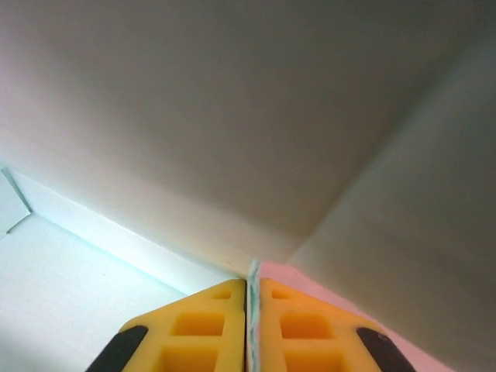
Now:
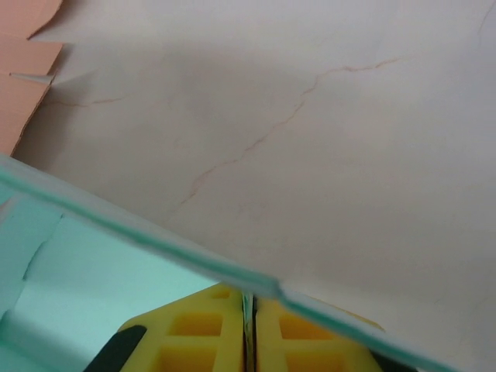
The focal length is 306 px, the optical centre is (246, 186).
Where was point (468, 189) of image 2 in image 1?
out of view
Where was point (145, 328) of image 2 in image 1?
on the gripper
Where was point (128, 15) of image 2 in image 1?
out of view
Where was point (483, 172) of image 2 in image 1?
out of view
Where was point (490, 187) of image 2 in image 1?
out of view
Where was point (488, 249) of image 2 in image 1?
out of view
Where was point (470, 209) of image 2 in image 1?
out of view
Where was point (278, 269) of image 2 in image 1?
hidden
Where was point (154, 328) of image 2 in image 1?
on the gripper
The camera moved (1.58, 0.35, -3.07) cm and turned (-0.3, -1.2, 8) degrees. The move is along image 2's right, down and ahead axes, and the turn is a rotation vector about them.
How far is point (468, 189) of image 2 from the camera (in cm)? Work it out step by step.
Same point in image 1: out of view, so can't triangulate
Estimated depth ~ 20.9 cm
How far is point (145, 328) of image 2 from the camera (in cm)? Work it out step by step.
Same point in image 1: it moves with the camera, so can't triangulate
Estimated depth ~ 6.3 cm
